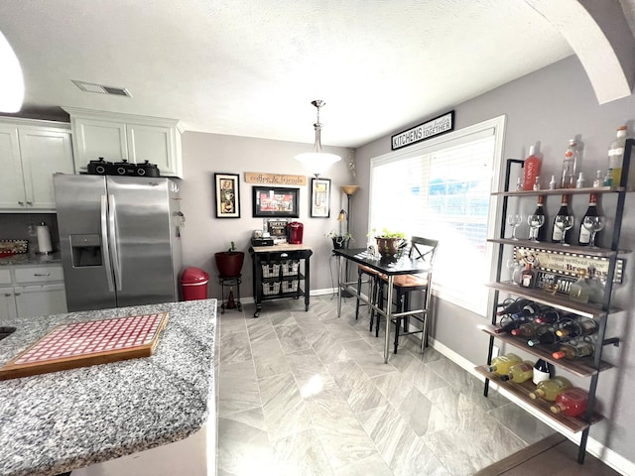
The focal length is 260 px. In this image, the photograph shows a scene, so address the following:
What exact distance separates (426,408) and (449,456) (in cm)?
37

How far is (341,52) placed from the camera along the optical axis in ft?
5.45

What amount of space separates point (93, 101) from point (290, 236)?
2.59 m

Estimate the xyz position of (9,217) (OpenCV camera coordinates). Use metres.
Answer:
(-3.45, -0.23, 2.93)

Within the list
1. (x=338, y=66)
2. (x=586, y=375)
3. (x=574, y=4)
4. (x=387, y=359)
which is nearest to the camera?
(x=574, y=4)

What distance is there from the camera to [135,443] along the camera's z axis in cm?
61

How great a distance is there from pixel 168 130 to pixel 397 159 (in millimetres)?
2754

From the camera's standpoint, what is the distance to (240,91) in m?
2.26

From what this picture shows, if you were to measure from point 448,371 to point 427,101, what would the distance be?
246 cm

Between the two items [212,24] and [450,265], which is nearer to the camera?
[212,24]

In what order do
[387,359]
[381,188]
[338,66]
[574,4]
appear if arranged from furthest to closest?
[381,188] → [387,359] → [338,66] → [574,4]

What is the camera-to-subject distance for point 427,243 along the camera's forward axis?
2820mm

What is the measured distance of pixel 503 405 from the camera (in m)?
1.97

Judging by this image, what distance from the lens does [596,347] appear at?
144cm

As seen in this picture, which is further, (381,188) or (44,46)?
(381,188)

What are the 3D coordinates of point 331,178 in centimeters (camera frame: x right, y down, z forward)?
(23, -95, 420)

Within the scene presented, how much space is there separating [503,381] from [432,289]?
3.46 ft

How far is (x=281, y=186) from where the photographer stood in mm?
3932

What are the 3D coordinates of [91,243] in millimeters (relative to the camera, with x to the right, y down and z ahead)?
(-2215, 54, 2566)

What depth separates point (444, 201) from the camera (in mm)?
2689

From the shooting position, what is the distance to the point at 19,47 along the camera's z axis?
165 centimetres

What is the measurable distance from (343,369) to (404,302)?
38.4 inches
